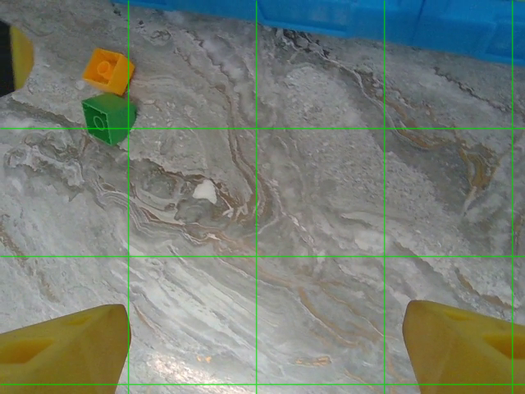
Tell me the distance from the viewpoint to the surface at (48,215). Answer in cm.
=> 29.5cm
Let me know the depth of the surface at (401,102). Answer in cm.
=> 23.6cm
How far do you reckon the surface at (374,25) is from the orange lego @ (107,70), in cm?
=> 22.4cm
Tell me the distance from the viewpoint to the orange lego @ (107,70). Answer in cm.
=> 28.3cm
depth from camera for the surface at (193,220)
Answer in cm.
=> 25.9cm
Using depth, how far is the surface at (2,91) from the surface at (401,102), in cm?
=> 25.9cm
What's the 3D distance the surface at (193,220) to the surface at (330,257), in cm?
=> 11.1cm
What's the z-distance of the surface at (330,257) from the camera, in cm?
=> 22.9cm
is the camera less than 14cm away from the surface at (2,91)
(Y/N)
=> N
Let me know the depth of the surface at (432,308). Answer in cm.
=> 8.2cm
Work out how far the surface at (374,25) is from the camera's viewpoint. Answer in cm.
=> 21.0cm
